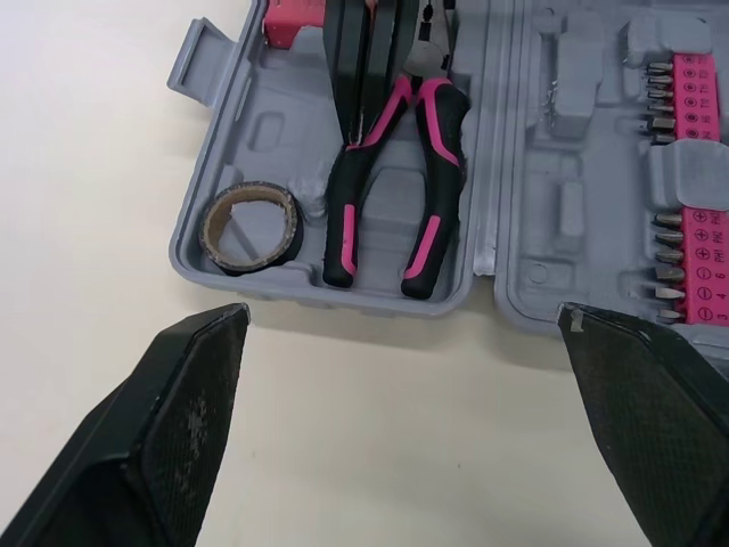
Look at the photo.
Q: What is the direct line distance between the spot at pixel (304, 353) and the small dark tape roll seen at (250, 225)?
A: roughly 6 centimetres
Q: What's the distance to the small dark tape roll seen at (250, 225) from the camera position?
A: roughly 19 centimetres
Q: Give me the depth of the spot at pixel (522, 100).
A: roughly 19 centimetres
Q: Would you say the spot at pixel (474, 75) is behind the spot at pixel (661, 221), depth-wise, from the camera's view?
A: yes
